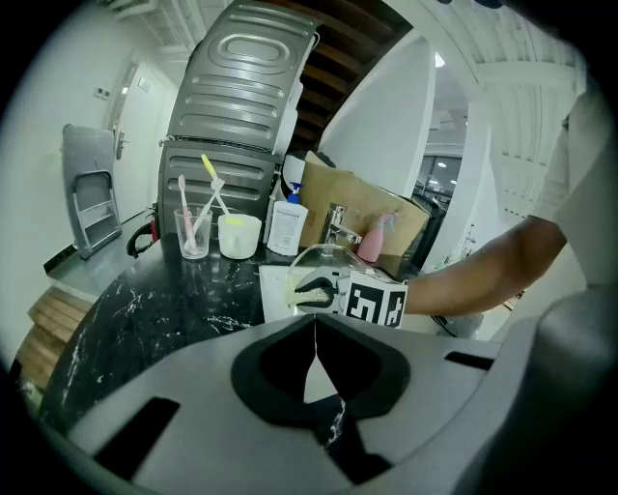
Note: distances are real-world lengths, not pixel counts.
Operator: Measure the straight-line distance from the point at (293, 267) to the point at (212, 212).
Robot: About 48 cm.
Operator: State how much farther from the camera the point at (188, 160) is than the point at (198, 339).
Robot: 31 cm, approximately.
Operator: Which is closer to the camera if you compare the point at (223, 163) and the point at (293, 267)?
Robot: The point at (293, 267), it seems.
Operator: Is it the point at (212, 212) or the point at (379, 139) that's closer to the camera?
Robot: The point at (212, 212) sits closer.
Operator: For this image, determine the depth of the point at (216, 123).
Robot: Looks like 42 cm.
